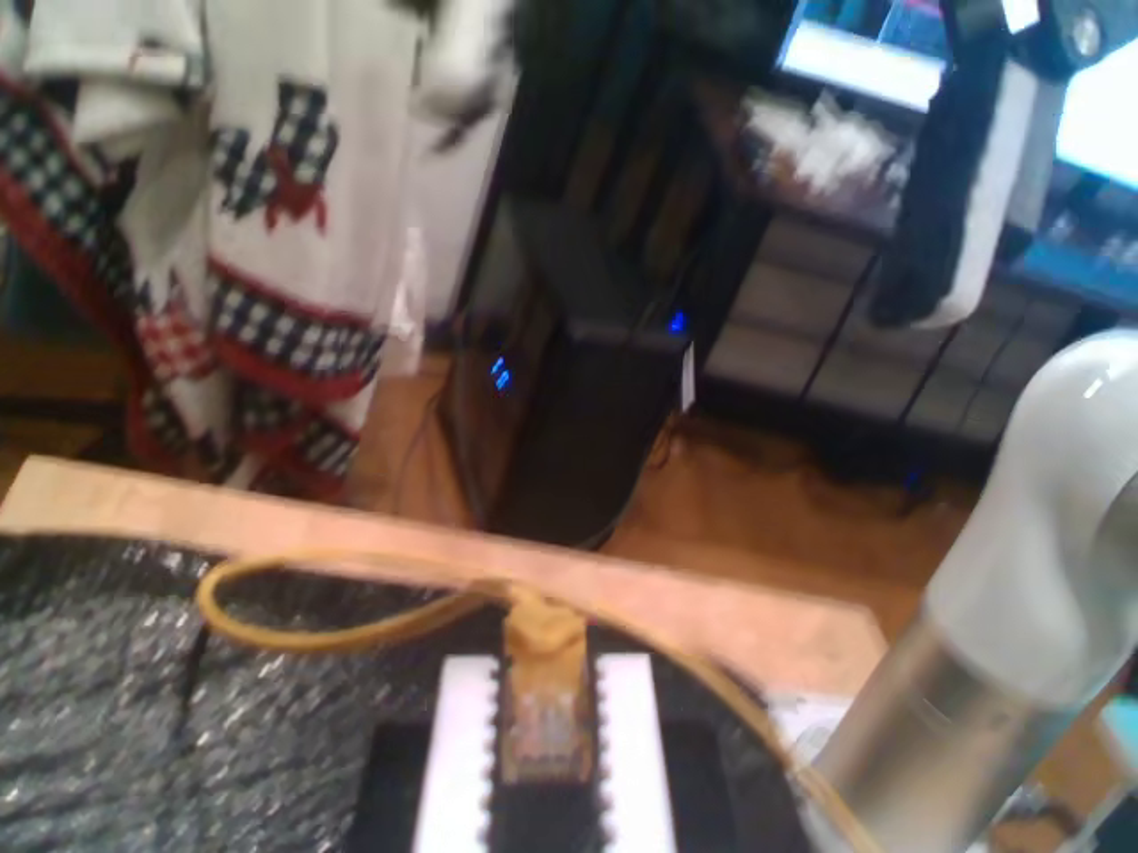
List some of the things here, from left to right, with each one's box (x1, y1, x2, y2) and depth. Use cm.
white checkered towel: [0, 0, 421, 494]; 104.6 cm
black computer tower: [439, 199, 690, 549]; 177.6 cm

